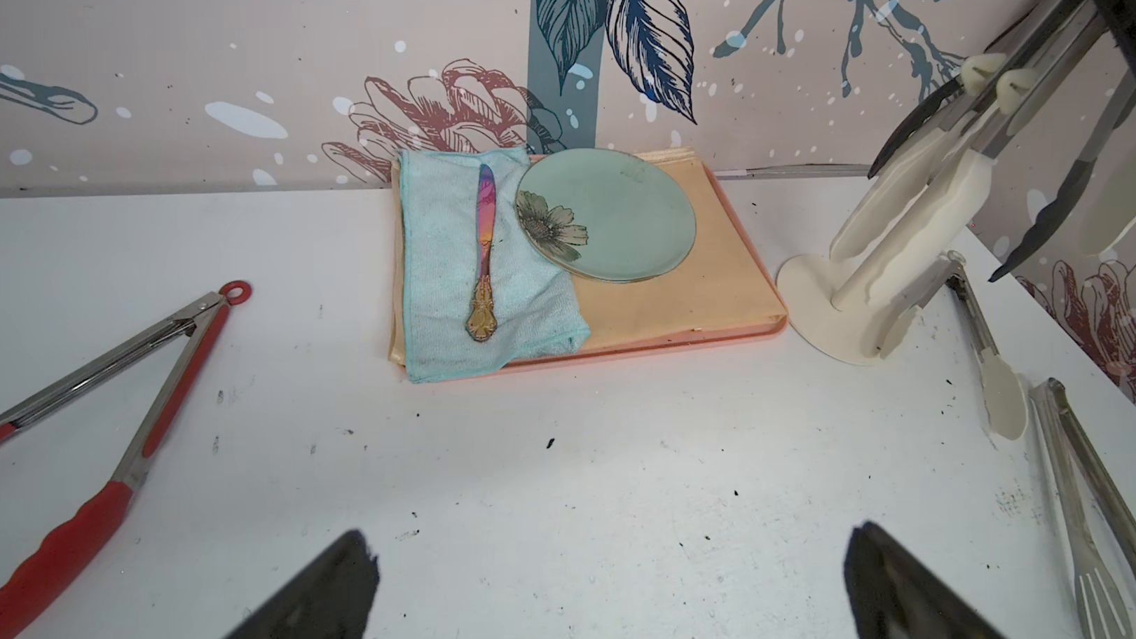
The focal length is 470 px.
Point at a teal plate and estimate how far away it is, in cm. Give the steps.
Pixel: (602, 211)
Opposite edges: (517, 196), (695, 233)
Size in the image = √((695 − 517)² + (233 − 196)²) = 182 px
Real size ≈ 19.6 cm
Depth = focal length × real size / size in the image = 470 × 19.6 / 182 = 50.6 cm
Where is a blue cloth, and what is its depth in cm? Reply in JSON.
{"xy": [542, 328], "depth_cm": 38.9}
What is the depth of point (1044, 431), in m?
0.455
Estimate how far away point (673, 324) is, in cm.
45.3
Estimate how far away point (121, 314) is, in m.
0.374
